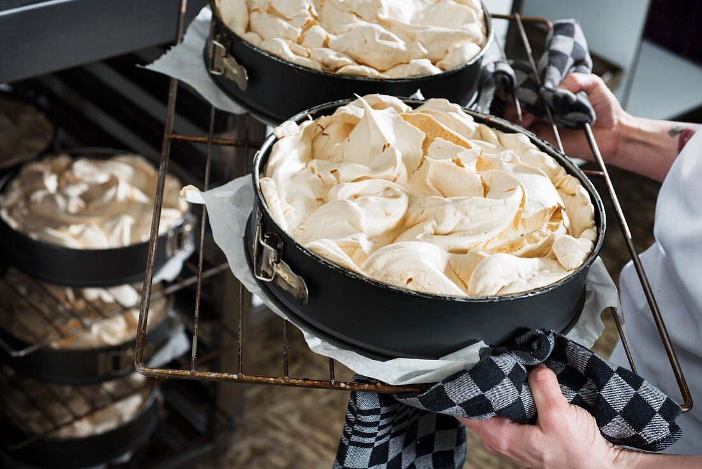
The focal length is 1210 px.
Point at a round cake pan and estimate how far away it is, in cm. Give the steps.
Location: (394, 306)
Opposite edges: (254, 272), (582, 298)
Size in pixels = sqrt((582 - 254)^2 + (298 - 272)^2) = 329 px
Real size ≈ 24.9 cm
Distance = focal length * real size / size in pixels = 1210 * 24.9 / 329 = 91.6 cm
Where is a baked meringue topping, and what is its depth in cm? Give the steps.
Location: (429, 198)
Opposite edges: (266, 165), (595, 238)
Size in pixels = sqrt((595 - 266)^2 + (238 - 165)^2) = 337 px
Real size ≈ 26.9 cm
Distance = focal length * real size / size in pixels = 1210 * 26.9 / 337 = 96.6 cm
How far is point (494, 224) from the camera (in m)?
0.938
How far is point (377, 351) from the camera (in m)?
0.920
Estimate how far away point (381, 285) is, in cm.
87.4
